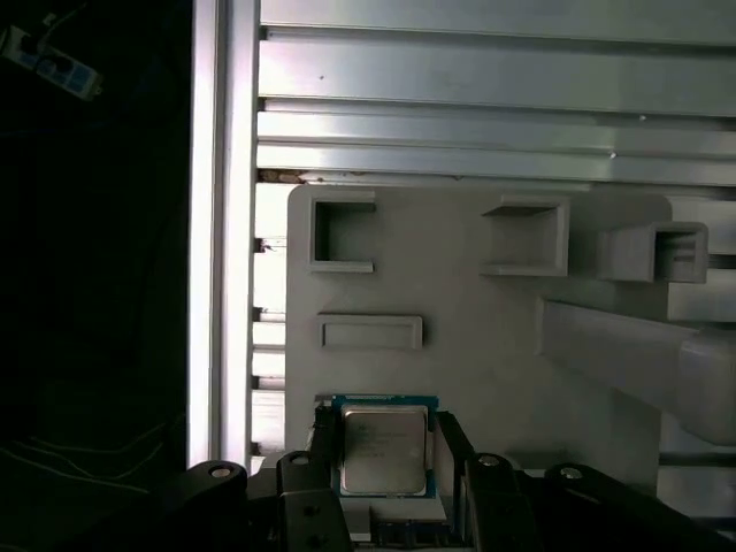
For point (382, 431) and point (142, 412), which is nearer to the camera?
point (382, 431)

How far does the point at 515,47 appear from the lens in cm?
25.6

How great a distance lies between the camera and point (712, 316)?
0.27 metres

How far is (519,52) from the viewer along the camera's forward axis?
0.26 meters

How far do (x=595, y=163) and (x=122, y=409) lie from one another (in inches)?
46.60

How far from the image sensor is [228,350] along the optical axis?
264mm

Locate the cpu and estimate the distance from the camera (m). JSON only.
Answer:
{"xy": [384, 451], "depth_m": 0.157}

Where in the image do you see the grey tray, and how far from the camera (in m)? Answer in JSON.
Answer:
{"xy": [483, 334], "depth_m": 0.257}

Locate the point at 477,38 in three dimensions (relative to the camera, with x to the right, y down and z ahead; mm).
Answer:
(63, -139, 256)

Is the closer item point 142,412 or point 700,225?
point 700,225

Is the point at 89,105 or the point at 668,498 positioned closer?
the point at 668,498

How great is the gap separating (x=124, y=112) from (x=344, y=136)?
1.03 meters

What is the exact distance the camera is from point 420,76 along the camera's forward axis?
0.26 m

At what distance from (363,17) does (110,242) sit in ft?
3.38

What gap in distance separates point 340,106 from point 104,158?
1032mm

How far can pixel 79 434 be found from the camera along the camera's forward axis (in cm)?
111.6

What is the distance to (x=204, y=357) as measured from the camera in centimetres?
26.2

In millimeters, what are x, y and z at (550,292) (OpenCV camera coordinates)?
(104, 4, 256)

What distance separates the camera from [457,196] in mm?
253
